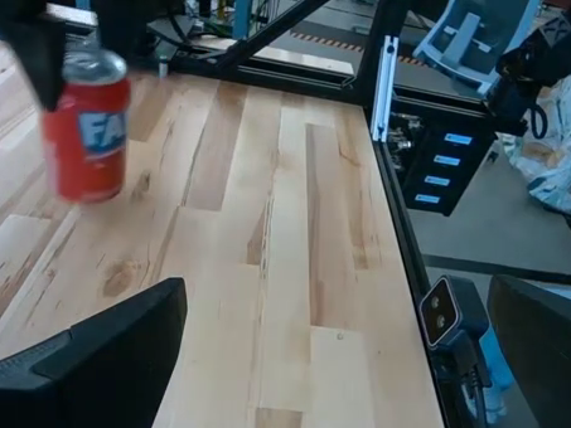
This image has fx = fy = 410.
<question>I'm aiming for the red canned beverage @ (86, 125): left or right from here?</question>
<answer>The answer is left.</answer>
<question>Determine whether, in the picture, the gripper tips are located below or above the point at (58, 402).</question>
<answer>The gripper tips appear above the point at (58, 402) in the picture.</answer>
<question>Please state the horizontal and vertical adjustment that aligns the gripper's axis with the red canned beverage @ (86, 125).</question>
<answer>You'd move 171 mm to the left and 24 mm up.</answer>
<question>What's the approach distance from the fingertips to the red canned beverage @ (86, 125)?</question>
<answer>The red canned beverage @ (86, 125): 214 mm.</answer>
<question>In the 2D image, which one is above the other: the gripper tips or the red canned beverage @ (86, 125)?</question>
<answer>In the 2D image, the red canned beverage @ (86, 125) is above the gripper tips.</answer>
